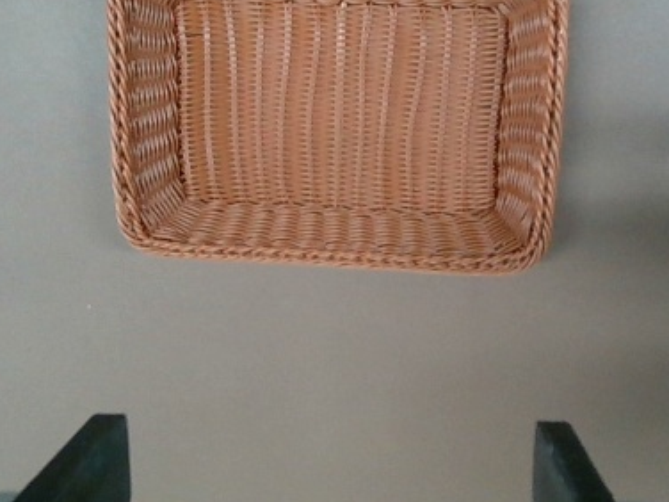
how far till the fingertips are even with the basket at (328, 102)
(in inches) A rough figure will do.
17
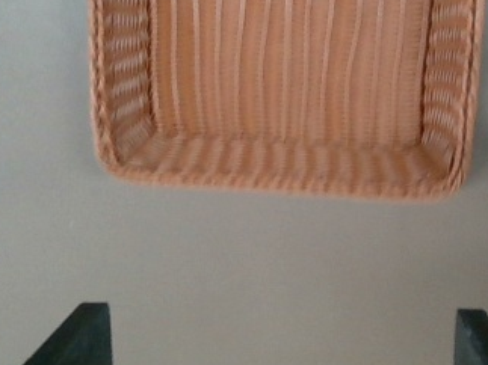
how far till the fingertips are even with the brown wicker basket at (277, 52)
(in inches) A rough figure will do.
17
